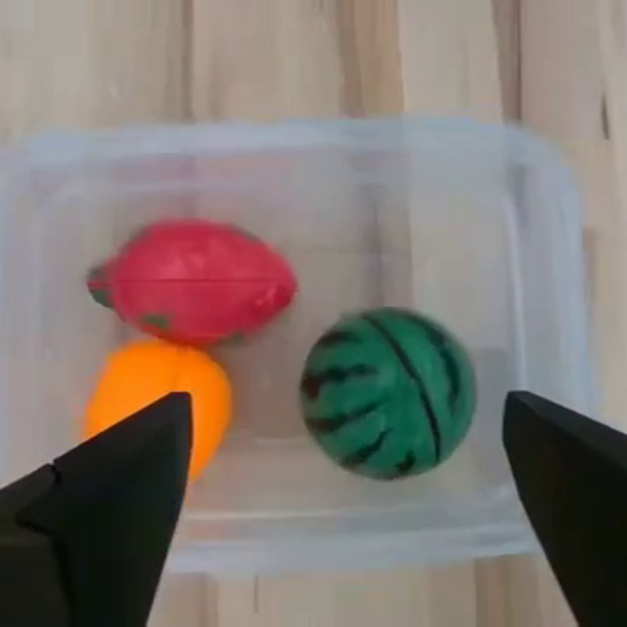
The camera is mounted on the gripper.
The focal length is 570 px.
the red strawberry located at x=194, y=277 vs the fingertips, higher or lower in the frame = Higher.
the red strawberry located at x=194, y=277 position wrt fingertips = Left by 1.9 in, then up by 0.1 in, then forward by 3.4 in.
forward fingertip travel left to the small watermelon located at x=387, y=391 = 2.5 in.
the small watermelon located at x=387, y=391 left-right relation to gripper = Right.
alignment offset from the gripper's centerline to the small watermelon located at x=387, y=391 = Right by 0.6 in, then down by 1.1 in.
